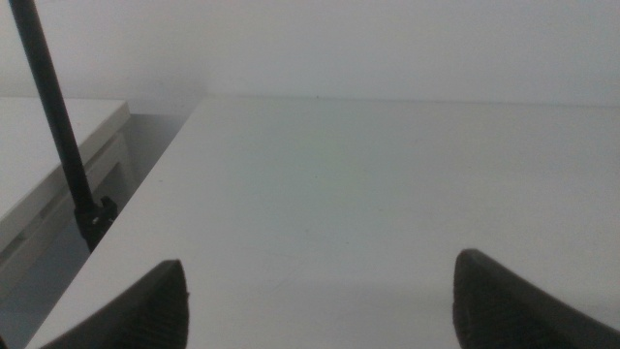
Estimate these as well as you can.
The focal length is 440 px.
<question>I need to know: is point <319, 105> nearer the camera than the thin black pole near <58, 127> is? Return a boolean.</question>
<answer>false</answer>
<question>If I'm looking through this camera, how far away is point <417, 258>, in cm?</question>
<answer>about 35.0 cm</answer>
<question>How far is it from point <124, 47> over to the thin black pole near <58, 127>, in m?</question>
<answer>about 0.239 m</answer>
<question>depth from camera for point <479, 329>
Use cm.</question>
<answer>about 10.4 cm</answer>
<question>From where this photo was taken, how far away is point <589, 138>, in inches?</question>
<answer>about 20.7 in</answer>
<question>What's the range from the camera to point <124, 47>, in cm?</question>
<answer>about 62.2 cm</answer>
